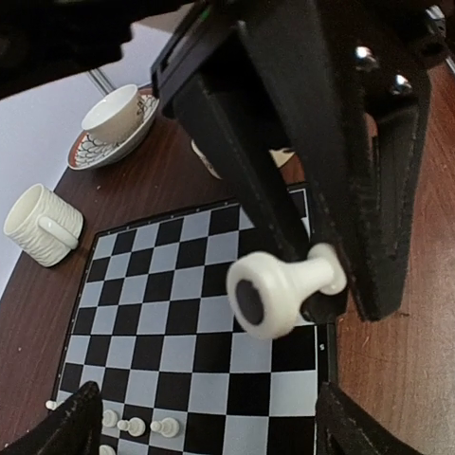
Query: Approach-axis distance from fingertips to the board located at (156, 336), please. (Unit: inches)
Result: 5.7in
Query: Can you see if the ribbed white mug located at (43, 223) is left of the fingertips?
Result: Yes
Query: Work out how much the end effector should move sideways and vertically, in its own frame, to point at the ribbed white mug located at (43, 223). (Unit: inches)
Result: 8.5in to the left, then 2.1in down
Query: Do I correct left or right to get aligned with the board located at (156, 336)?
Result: Left
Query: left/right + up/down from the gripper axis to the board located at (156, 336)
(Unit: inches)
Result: 1.8in to the left, then 4.1in down
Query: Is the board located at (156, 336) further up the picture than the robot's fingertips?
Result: Yes
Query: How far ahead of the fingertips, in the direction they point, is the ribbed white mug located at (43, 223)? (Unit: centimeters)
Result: 28.4cm
